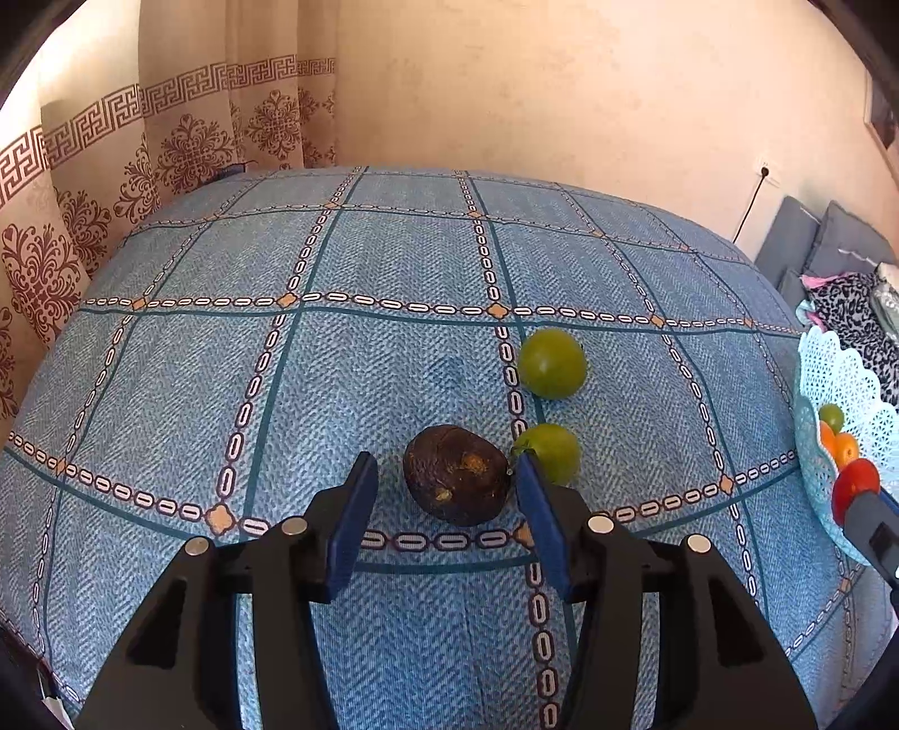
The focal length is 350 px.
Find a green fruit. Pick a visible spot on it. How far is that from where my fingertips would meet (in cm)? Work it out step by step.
Where the fingertips would meet: pixel (445, 461), depth ≈ 13.1 cm
Green fruit: pixel (550, 358), depth ≈ 15.3 cm
Ahead = object depth - fingertip depth = 15.3 - 13.1 = 2.2 cm
Right of the fingertips ≈ 4.8 cm
Down from the fingertips ≈ -4.1 cm
Distance = sqrt(ahead^2 + right^2 + down^2) = sqrt(2.2^2 + 4.8^2 + (-4.1)^2) = 6.7 cm
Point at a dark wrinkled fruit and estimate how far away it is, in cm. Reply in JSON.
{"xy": [457, 475], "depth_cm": 11.1}
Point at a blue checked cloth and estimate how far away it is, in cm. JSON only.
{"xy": [288, 323], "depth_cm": 17.7}
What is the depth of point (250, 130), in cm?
46.0
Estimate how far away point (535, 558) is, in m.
0.120
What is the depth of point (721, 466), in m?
0.149
